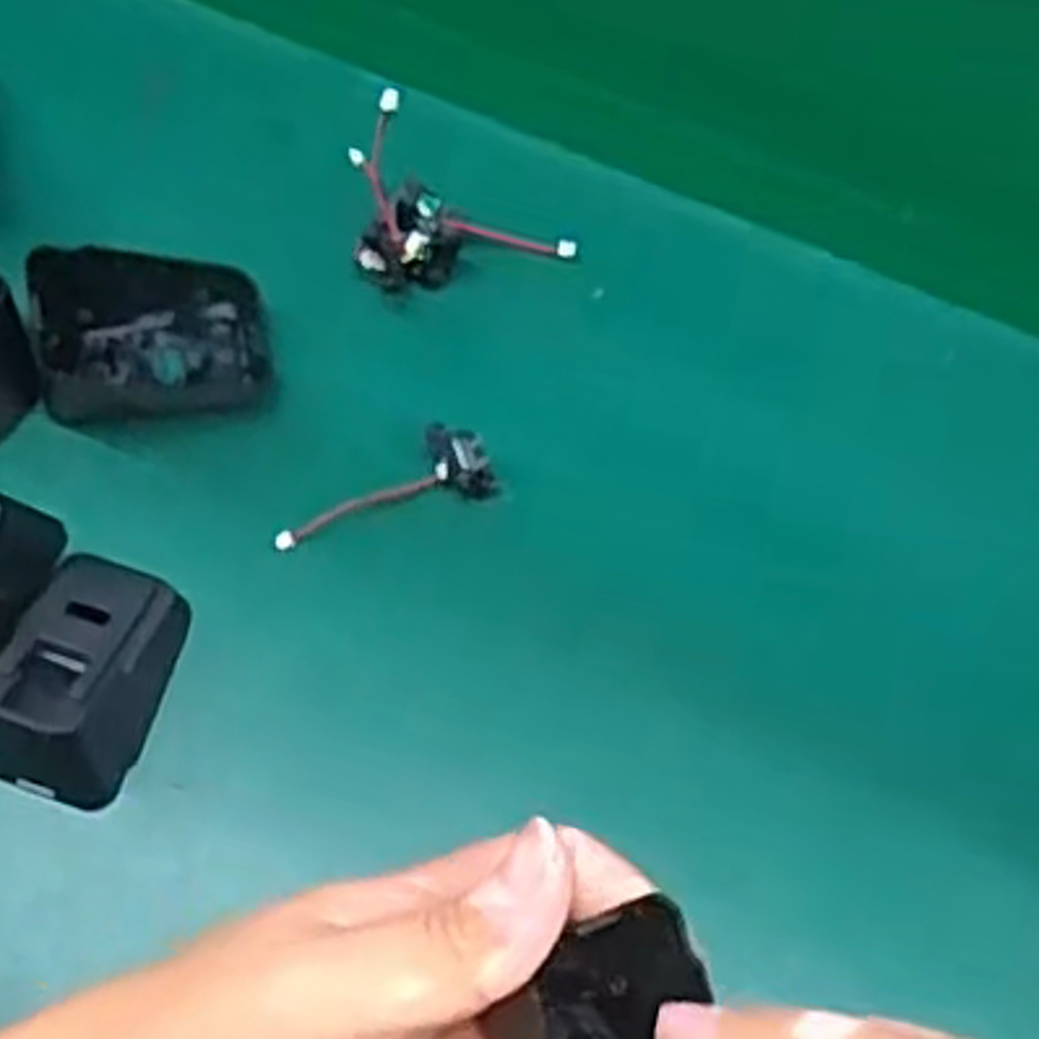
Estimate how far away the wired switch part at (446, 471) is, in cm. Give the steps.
Edge pixels: (273, 538), (498, 478)
True size ≈ 7.0 cm
Apparent size = √((498 - 273)² + (538 - 478)²) = 233 px
Focal length ≈ 1520 px
Depth = focal length · true size / apparent size = 1520 · 7.0 / 233 = 45.7 cm
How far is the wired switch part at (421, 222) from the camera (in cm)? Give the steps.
Edge pixels: (380, 92), (577, 261)
True size ≈ 8.0 cm
Apparent size = √((577 - 380)² + (261 - 92)²) = 260 px
Depth = focal length · true size / apparent size = 1520 · 8.0 / 260 = 46.8 cm
